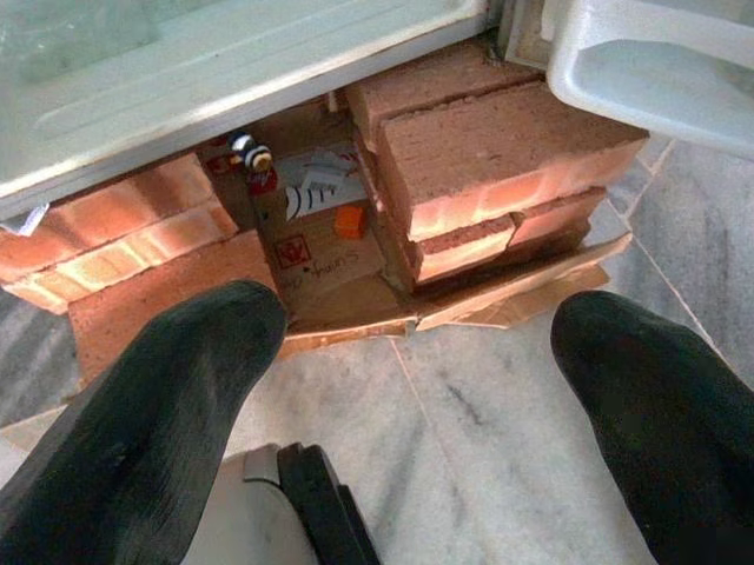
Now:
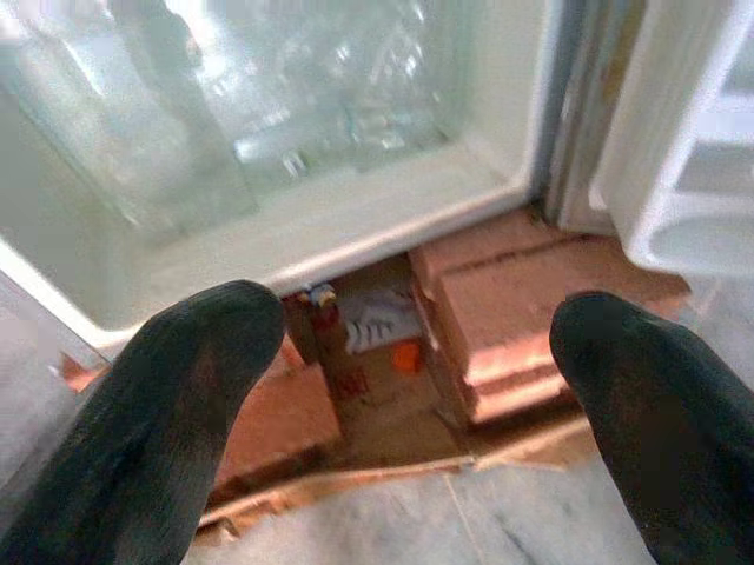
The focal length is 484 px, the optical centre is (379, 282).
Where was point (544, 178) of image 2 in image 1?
[500, 1]
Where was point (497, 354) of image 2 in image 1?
[442, 206]
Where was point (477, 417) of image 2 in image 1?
[422, 276]
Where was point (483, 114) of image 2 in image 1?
out of view
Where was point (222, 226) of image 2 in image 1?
[115, 58]
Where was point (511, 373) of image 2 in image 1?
[457, 229]
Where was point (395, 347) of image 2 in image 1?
[338, 212]
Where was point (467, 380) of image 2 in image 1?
[409, 237]
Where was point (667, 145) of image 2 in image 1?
out of view
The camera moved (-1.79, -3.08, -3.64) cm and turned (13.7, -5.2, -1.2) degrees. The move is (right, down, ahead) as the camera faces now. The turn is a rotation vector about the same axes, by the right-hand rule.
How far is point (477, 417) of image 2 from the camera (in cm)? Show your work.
Match in image 1: (422, 276)
Lens distortion: small
Corrected for the turn = (422, 276) rotated by (-13.7, 5.2, 1.2) degrees = (468, 396)
Shift in y = 396 − 417 = -21 px
Pixels from centre = 396 − 282 = 114 px
Depth = (focal length × move down − pixels from centre × move ahead) ÷ shift = (484 × (-3.08) − 114 × (-3.64)) ÷ (-21) = (-1490.72 − (-414.96)) ÷ (-21) = -1075.76 ÷ (-21) = 51.2 cm
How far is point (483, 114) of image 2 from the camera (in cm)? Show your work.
Match in image 1: out of view, so can't triangulate
Estimated depth ≈ 47.7 cm
